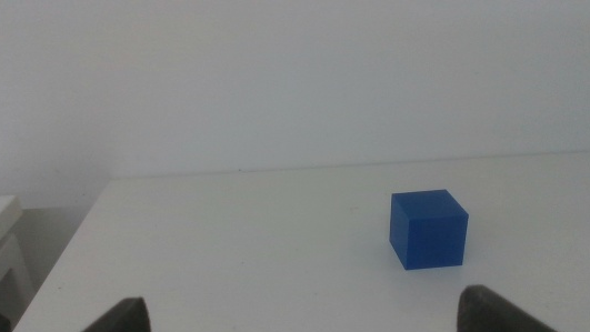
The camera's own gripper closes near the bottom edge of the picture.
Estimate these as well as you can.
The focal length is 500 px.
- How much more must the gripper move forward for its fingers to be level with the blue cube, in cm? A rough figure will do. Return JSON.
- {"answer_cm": 29}
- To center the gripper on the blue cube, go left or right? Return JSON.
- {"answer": "right"}
